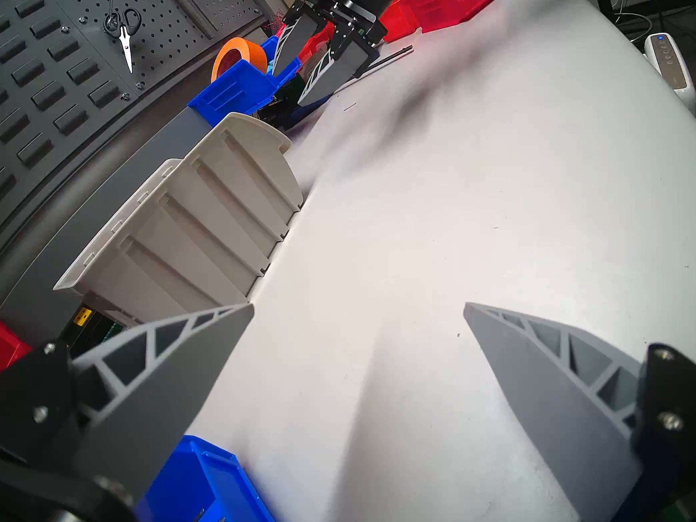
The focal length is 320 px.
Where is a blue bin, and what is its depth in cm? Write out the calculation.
Pixel: (240, 89)
Edge pixels: (231, 66), (263, 106)
Size in pixels = √((263 − 231)² + (106 − 66)²) = 51 px
True size ≈ 7.8 cm
Distance = focal length × true size / size in pixels = 320 × 7.8 / 51 = 48.9 cm
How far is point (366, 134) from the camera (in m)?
0.409
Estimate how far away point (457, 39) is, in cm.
48.1
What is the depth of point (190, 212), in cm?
25.1
